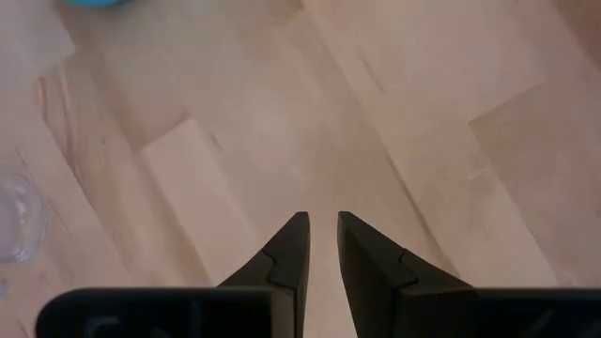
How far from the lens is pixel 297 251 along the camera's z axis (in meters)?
0.074

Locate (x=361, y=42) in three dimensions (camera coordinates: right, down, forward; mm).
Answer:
(36, -75, 178)

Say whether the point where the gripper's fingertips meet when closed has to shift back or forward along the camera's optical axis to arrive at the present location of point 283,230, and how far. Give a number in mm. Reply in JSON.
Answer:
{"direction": "back", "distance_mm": 21}

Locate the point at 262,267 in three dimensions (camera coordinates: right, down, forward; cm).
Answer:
(-0.8, 2.1, 6.6)

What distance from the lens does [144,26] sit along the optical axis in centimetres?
19.4

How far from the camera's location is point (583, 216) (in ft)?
0.547

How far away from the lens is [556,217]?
169 millimetres

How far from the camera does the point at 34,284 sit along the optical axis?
21.3 centimetres

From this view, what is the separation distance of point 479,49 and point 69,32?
256mm

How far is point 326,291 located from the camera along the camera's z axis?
0.187 meters

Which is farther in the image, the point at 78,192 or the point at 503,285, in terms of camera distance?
the point at 78,192

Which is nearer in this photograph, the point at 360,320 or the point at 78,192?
the point at 360,320

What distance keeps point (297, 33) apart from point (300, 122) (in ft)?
0.174

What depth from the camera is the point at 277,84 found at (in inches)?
7.28

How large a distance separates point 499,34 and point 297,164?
0.440ft

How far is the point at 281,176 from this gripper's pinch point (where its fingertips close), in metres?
0.082

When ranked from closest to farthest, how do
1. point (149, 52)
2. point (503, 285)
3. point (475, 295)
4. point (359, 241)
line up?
point (475, 295) → point (359, 241) → point (503, 285) → point (149, 52)

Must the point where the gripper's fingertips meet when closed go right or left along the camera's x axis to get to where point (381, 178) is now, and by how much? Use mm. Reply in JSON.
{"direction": "right", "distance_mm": 38}

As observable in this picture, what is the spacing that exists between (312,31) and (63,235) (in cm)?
21.4

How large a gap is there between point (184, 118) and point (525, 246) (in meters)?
0.215

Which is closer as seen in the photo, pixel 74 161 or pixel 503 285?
pixel 503 285

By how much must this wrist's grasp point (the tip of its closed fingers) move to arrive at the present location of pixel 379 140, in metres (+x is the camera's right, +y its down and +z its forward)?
(0.037, -0.037, 0.070)

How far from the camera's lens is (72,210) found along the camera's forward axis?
207mm

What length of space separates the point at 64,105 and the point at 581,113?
31.4cm

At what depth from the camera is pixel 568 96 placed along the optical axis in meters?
0.165

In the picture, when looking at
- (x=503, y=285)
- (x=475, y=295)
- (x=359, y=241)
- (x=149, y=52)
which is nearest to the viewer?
(x=475, y=295)

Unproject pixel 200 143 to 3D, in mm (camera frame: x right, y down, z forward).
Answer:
(-62, -18, 193)
